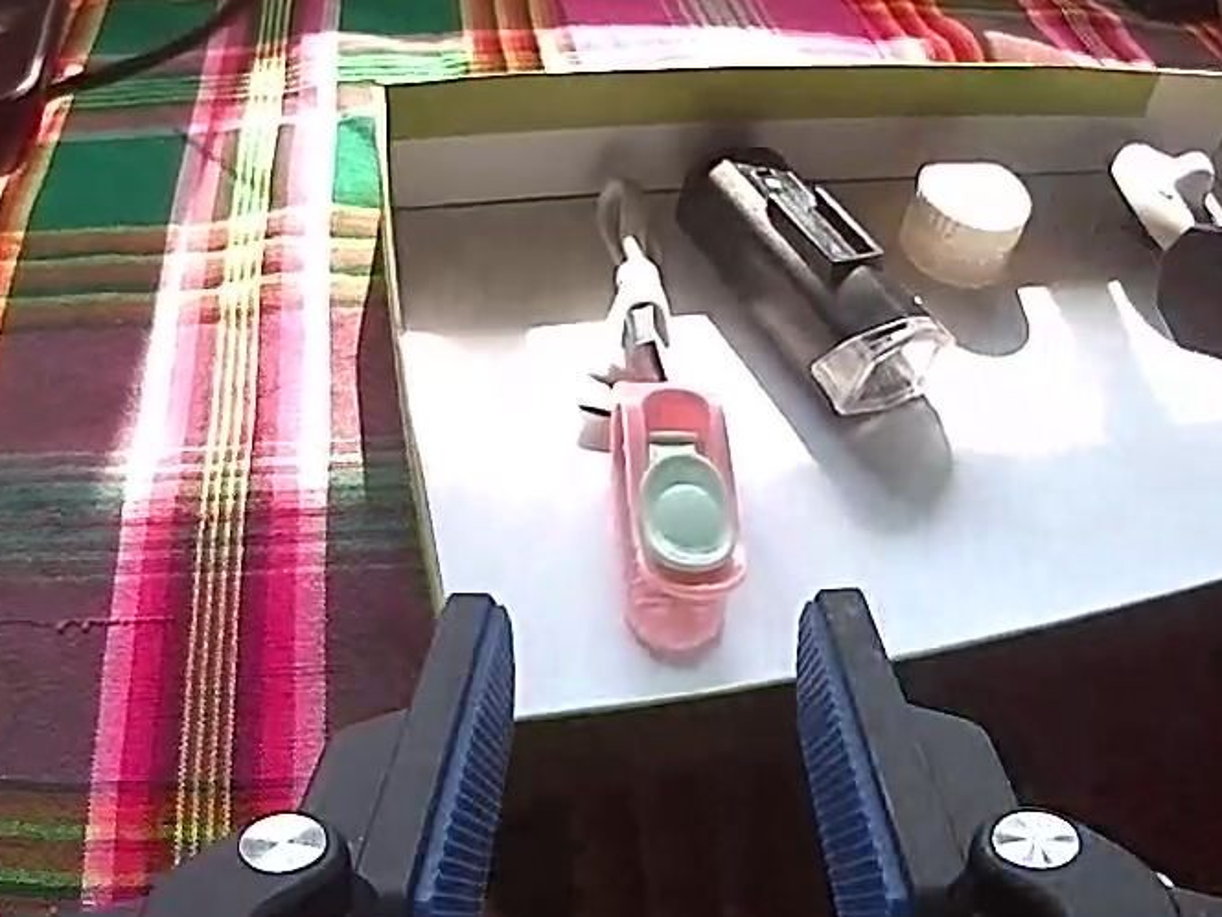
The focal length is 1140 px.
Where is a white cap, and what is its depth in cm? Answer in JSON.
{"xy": [972, 212], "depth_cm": 25.0}
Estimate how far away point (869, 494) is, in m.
0.213
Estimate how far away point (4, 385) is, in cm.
20.9
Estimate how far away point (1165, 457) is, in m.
0.229
